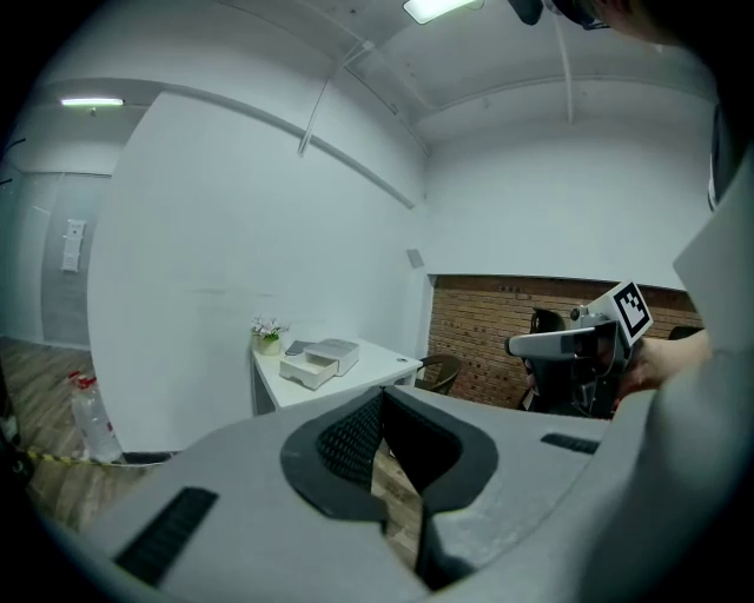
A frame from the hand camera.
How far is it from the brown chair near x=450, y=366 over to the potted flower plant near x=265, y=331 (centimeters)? Approximately 140.8 cm
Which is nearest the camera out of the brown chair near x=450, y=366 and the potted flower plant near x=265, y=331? The potted flower plant
